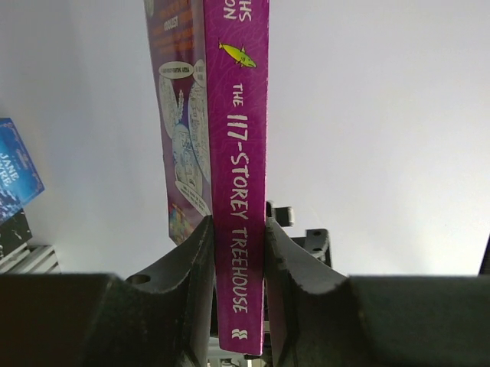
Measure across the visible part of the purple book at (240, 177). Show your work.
Actual span ≈ 2.2 cm
Endpoints: (212, 177), (265, 177)
Span in the image = 265 − 212 = 53 px
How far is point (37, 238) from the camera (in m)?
0.624
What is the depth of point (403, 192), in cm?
59.6
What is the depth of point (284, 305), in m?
0.075
